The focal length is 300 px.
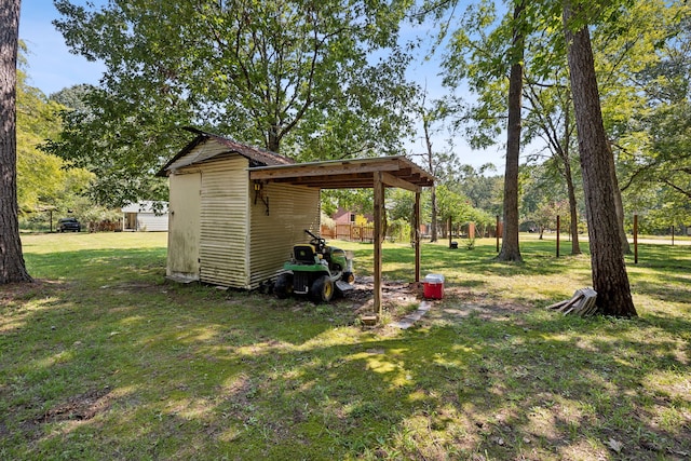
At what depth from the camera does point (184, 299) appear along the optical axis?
18.4 ft

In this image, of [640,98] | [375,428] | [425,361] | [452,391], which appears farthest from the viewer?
[640,98]

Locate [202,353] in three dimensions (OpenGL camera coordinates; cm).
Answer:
(-157, -135, -334)

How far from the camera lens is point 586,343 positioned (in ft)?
12.0

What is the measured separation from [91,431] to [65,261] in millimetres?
9706

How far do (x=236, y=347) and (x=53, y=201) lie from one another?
2705cm

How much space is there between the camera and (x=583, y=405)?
95.1 inches

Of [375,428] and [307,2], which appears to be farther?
[307,2]

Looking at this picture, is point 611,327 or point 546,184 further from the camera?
point 546,184

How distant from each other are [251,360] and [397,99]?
10.2m

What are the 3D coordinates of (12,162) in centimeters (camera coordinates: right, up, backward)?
(-586, 120, -536)

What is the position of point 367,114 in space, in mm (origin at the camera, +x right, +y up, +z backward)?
(786, 4101, -10812)

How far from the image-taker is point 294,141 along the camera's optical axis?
1242 centimetres

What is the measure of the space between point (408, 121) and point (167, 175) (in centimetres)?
858

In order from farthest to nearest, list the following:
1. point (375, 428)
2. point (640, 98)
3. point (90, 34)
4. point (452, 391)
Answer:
point (640, 98) → point (90, 34) → point (452, 391) → point (375, 428)

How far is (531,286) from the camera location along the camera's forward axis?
265 inches

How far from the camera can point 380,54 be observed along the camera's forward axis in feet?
34.4

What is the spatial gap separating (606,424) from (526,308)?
3233mm

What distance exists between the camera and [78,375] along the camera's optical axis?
2830 millimetres

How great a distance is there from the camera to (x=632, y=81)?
12266mm

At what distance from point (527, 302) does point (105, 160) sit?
11.0 meters

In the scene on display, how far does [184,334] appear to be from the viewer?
12.8 feet
